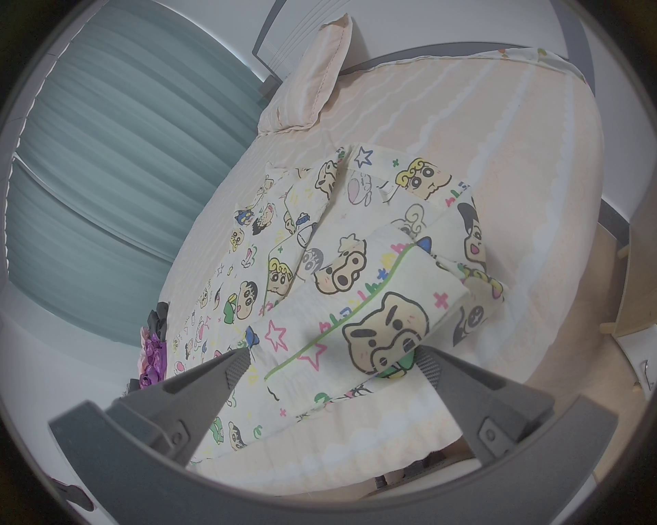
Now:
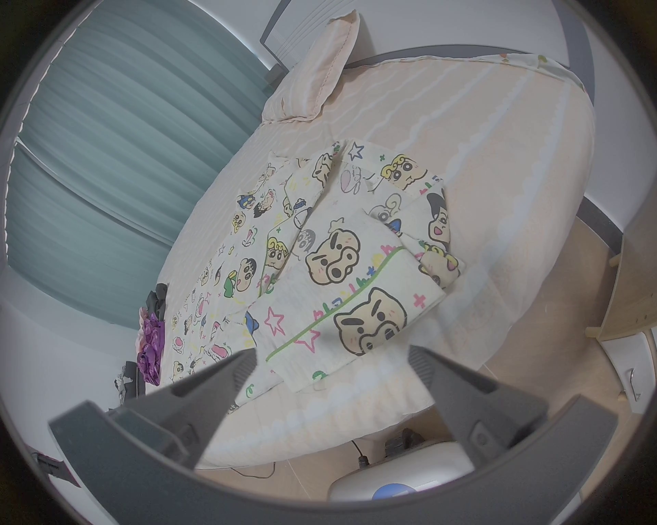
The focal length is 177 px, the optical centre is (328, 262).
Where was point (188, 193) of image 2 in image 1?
[187, 209]
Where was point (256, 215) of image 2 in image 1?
[255, 232]
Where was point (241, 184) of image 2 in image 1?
[238, 198]
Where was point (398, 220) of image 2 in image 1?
[428, 239]
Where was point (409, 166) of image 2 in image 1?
[429, 172]
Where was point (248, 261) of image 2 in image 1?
[249, 285]
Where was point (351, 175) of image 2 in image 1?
[360, 184]
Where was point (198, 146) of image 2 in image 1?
[196, 161]
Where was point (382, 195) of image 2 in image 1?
[399, 207]
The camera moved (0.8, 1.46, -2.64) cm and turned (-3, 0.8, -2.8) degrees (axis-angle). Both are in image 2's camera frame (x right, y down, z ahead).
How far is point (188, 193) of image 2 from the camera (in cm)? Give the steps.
In image 1: (187, 209)
Lens distortion: too large to triangulate
Depth by eye ≈ 120.7 cm
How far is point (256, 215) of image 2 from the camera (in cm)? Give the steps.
In image 1: (255, 232)
Lens distortion: small
With the camera's turn undone = (255, 232) rotated by (3, -0.8, 2.8) degrees = (253, 218)
Disparity in x = 253 − 256 = -3 px, too small to triangulate
Depth by eye ≈ 30.0 cm
